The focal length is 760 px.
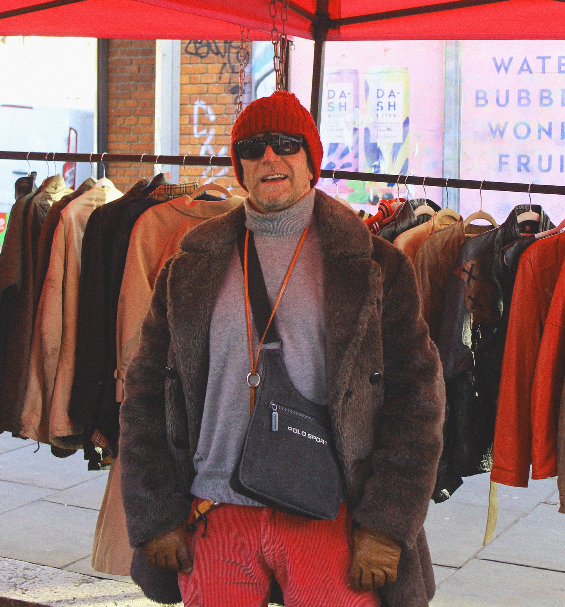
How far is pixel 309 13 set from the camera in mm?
4027

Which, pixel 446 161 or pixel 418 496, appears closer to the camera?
pixel 418 496

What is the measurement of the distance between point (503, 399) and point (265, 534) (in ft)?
4.47

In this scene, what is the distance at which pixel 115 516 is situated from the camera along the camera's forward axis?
3422 mm

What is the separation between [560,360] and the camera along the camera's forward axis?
9.72ft

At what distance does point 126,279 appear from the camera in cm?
332

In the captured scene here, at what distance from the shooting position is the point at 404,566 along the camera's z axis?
2.16m

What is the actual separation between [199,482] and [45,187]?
217 cm

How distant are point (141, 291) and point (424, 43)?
4.68 m

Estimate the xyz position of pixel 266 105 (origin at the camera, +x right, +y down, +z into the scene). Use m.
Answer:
(-0.05, -0.61, 2.34)

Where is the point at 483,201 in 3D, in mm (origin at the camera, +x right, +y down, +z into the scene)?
(1800, -916, 6840)

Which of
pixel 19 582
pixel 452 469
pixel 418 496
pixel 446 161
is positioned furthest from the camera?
pixel 446 161

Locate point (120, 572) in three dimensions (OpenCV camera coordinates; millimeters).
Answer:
(-726, 1205, 3424)

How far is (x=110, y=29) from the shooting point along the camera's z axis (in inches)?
178

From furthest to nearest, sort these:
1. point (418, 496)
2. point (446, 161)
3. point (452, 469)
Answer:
point (446, 161) > point (452, 469) > point (418, 496)

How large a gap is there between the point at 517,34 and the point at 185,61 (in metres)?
4.74

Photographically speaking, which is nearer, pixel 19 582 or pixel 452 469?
pixel 452 469

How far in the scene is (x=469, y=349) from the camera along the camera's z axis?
312cm

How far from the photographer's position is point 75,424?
3.41 m

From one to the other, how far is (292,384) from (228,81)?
6.28 metres

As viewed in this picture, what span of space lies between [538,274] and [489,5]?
1.52 meters

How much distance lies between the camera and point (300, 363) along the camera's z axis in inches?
85.6

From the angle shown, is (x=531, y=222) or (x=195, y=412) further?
(x=531, y=222)
